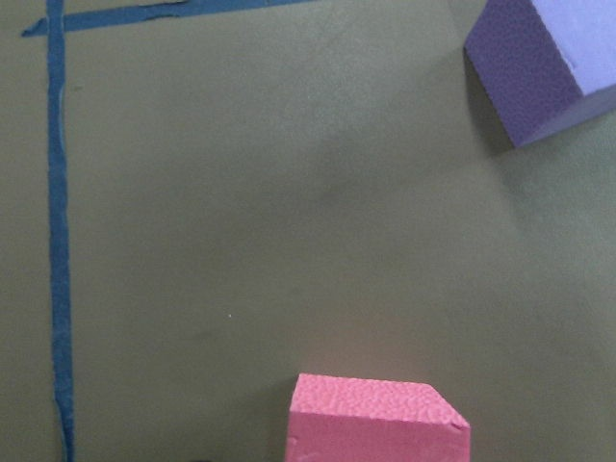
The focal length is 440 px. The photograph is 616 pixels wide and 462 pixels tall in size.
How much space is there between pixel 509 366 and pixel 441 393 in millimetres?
34

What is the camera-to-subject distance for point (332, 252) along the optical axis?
0.21m

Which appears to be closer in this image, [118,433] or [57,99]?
[118,433]

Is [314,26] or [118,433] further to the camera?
[314,26]

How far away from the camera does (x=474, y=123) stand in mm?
220

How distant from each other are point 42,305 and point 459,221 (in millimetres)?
205

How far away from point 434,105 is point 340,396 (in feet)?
0.47

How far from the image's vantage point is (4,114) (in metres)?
0.23

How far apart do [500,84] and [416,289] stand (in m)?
0.10

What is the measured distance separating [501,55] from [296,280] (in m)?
0.14

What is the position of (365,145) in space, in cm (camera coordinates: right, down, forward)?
(2.8, -4.1, 22.0)

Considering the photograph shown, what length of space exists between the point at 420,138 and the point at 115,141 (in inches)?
6.00

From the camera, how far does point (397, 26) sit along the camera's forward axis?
227 mm

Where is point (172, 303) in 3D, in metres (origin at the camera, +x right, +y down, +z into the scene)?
(-0.065, 0.036, 0.213)

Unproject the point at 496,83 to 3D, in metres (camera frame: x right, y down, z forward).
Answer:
(0.089, -0.069, 0.211)

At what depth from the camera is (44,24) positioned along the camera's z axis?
23.5 cm

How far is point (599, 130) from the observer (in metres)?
0.22

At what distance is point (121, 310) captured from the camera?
0.21 m

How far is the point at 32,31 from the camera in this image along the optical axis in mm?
234

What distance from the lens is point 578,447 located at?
199 mm
